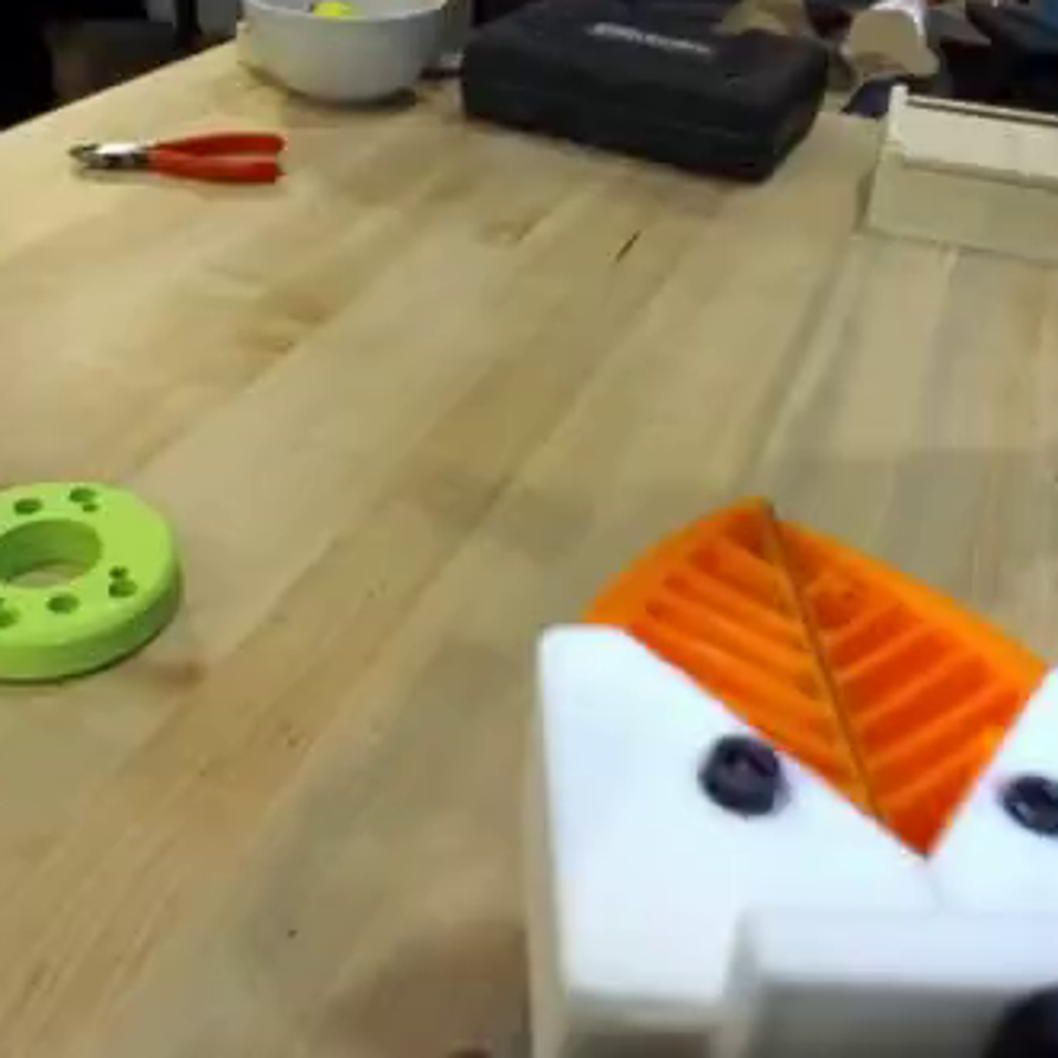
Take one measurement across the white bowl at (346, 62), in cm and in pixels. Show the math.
True size ≈ 13.8 cm
Edges: (244, 33), (439, 33)
Size in pixels = 439 - 244 = 195 px
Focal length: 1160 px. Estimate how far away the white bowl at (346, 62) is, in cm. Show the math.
Distance = focal length · true size / size in pixels = 1160 · 13.8 / 195 = 82.1 cm
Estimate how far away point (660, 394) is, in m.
0.555
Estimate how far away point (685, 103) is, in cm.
76.5
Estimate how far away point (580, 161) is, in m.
0.798
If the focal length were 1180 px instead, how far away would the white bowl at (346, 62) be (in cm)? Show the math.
Distance = focal length · true size / size in pixels = 1180 · 13.8 / 195 = 83.5 cm
